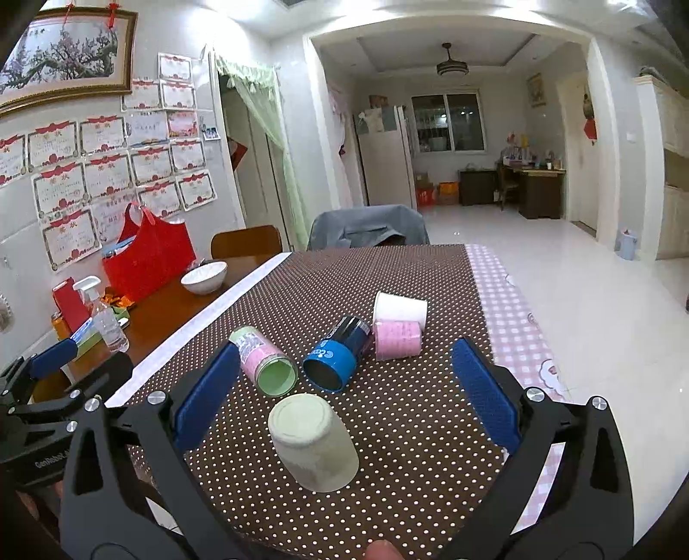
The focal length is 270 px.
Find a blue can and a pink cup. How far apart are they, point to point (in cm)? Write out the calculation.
Blue can: pixel (331, 362), depth ~ 32.2 cm
Pink cup: pixel (398, 339), depth ~ 36.2 cm
Offset in the image plane ~ 9.5 cm
Depth offset = 36.2 - 32.2 = 4.0 cm
Distance = sqrt(offset in the image plane**2 + depth offset**2) = sqrt(9.5**2 + 4.0**2) = 10.3 cm
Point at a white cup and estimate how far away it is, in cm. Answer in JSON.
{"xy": [312, 442], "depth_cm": 17.8}
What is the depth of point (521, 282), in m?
1.74
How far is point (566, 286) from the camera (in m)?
1.53
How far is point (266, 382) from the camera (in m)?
0.33
